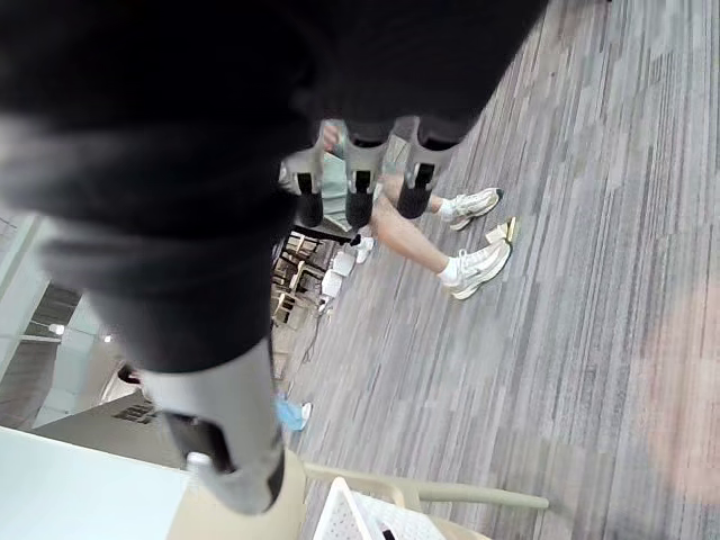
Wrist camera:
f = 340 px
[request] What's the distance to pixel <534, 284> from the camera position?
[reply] 107.6 cm
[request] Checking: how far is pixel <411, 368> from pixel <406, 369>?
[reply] 4.5 cm
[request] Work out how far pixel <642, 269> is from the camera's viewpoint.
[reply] 76.2 cm
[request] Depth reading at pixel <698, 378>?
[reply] 59.2 cm
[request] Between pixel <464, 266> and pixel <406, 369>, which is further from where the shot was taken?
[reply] pixel <406, 369>
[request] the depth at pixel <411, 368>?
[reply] 170.1 cm
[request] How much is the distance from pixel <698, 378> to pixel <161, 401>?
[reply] 85.2 cm
